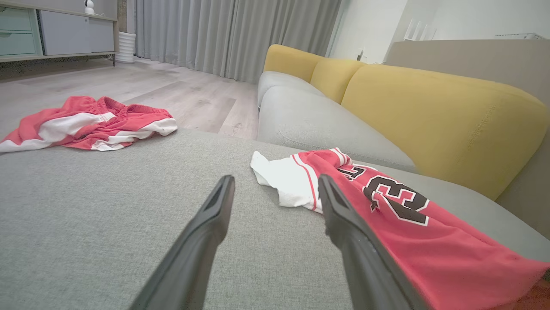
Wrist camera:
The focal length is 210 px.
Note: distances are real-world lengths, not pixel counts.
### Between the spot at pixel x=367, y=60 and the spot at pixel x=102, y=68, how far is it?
276.2 cm.

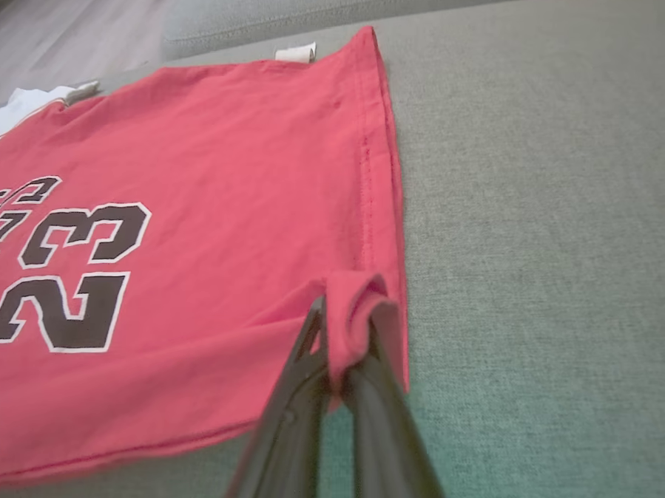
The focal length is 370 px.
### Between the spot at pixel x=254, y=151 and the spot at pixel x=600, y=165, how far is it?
18.8 cm.

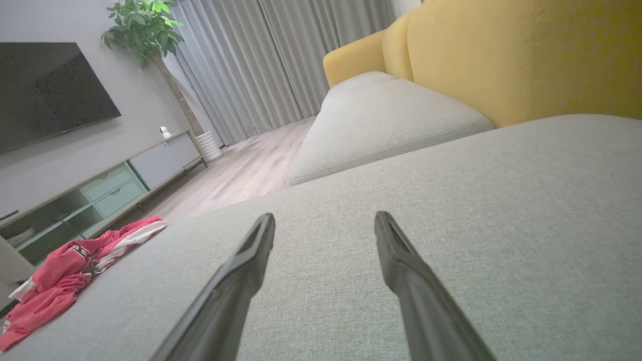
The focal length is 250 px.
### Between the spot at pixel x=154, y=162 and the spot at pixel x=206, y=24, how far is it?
223.0 cm.

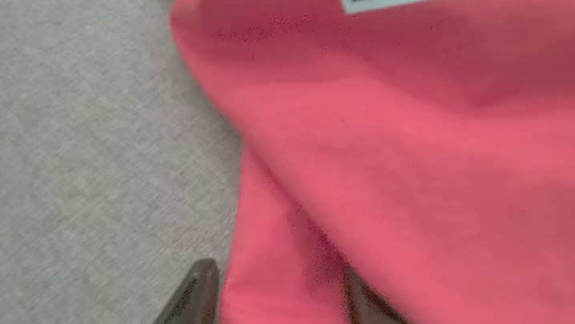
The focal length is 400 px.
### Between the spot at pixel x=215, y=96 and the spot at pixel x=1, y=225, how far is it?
7.0 cm.

